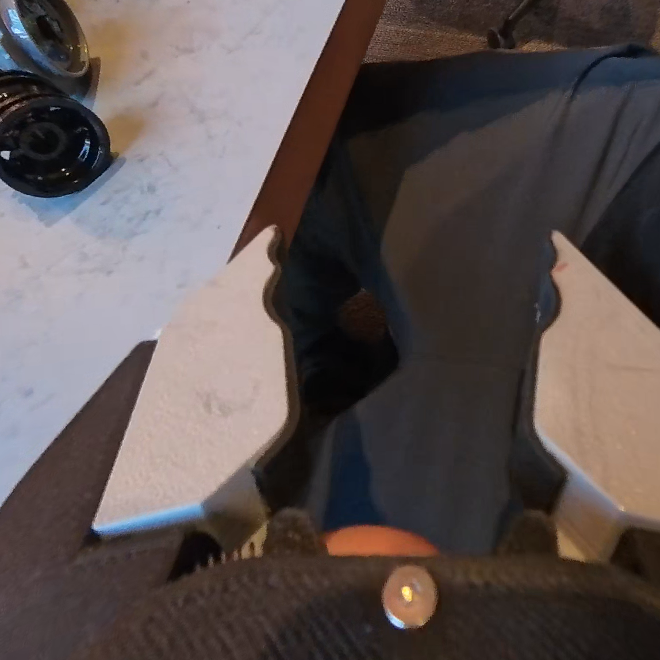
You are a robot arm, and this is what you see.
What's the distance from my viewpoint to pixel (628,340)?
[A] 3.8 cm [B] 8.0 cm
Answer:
[B]
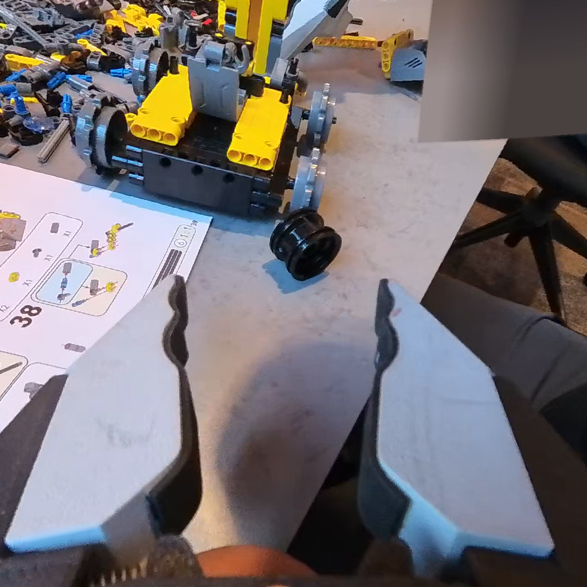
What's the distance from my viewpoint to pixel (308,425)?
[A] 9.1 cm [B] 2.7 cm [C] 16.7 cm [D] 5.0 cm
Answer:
[C]
